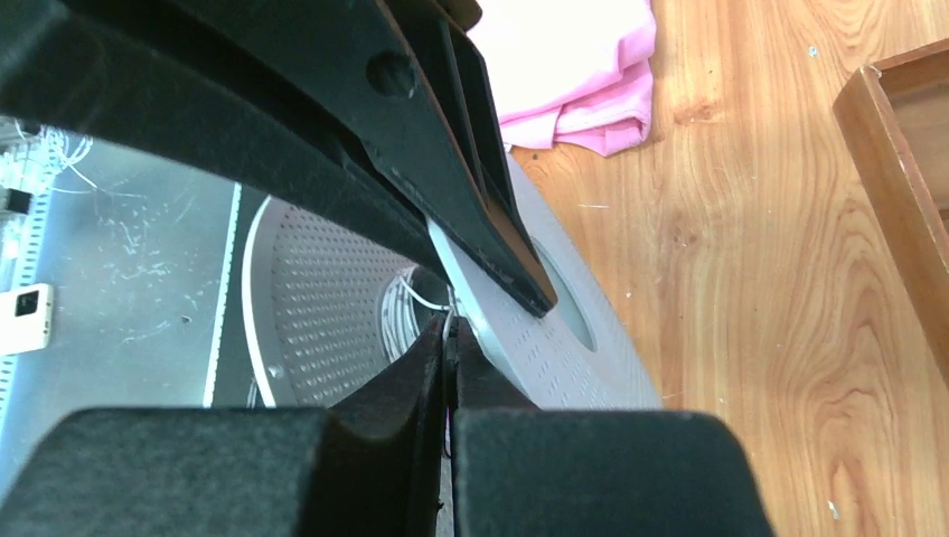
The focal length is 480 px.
Relative to the fingertips, the closer of the matt white plastic spool near (567, 375) and the bare-wood tray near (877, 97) is the matt white plastic spool.
